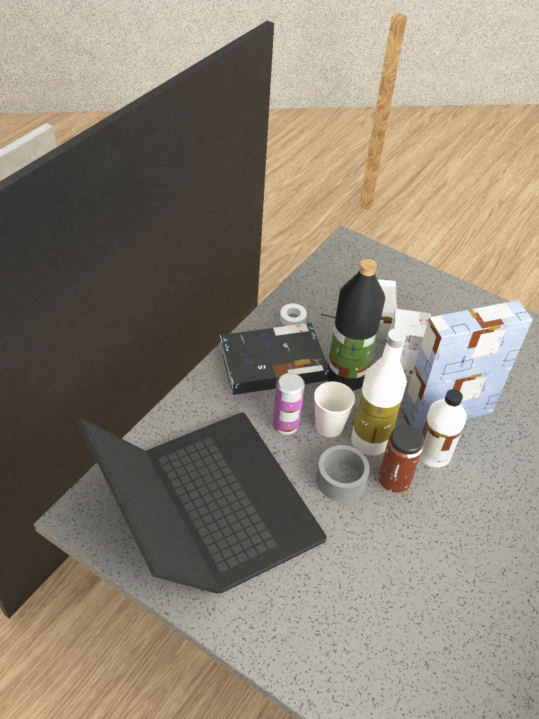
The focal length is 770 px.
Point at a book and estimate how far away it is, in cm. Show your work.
Pixel: (272, 357)
Edges: (224, 365), (321, 350)
Size in pixels = √((321 − 224)² + (365 − 350)²) = 98 px
True size ≈ 20.9 cm
Distance from the camera = focal length × true size / size in pixels = 770 × 20.9 / 98 = 164.2 cm
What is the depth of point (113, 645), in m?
1.946
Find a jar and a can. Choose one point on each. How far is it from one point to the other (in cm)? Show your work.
Jar: at (401, 458), depth ≈ 136.7 cm
Can: at (288, 403), depth ≈ 145.1 cm
Offset across the image ≈ 22.0 cm
Depth offset = 145.1 − 136.7 = 8.4 cm
Distance = √(offset across the image² + depth offset²) = √(22.0² + 8.4²) = 23.5 cm
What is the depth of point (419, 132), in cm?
365.6
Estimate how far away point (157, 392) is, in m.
2.103
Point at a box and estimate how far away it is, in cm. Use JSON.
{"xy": [466, 359], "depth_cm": 142.1}
